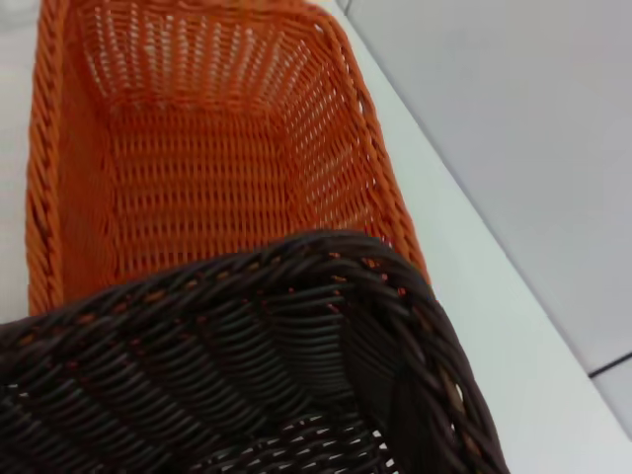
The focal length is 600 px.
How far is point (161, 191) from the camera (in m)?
0.407
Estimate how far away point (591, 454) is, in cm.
42.1
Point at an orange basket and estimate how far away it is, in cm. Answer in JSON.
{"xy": [198, 148], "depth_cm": 43.8}
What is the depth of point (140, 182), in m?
0.406
